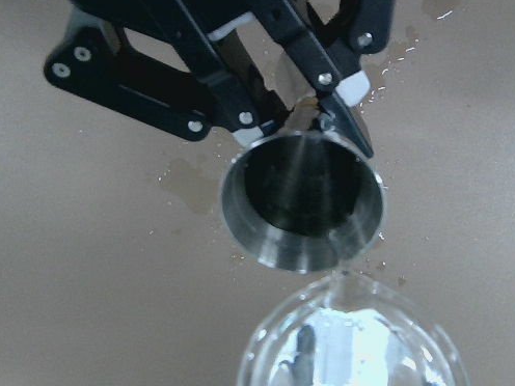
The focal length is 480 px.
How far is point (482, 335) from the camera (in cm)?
41.9
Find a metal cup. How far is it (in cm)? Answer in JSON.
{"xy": [301, 196], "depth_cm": 16.8}
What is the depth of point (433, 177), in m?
0.382
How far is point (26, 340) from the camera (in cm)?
40.5
